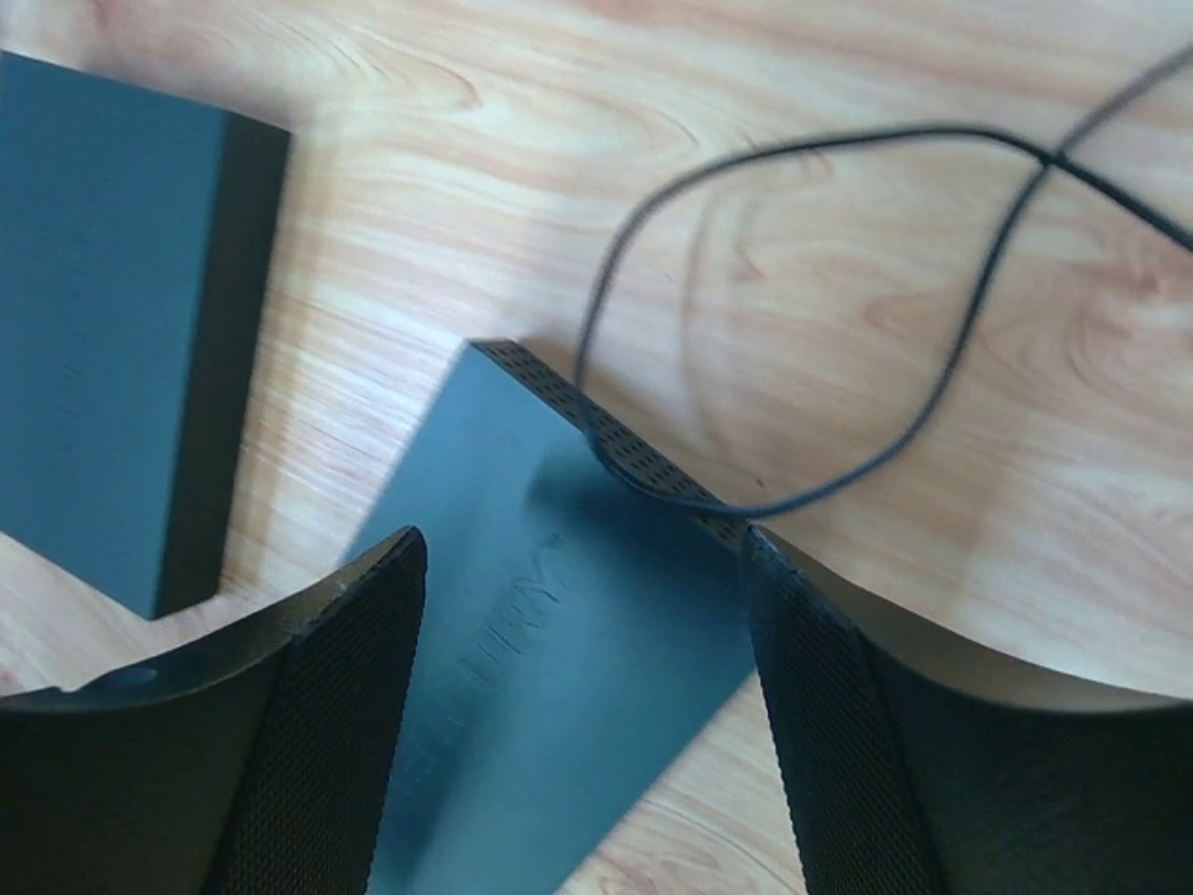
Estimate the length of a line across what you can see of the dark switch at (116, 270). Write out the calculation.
Real size ≈ 15.6 cm
Opposite edges: (69, 571), (146, 89)
Size in pixels = sqrt((146 - 69)^2 + (571 - 89)^2) = 488 px
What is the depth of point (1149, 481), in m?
0.146
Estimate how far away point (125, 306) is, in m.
0.214
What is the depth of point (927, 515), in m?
0.163
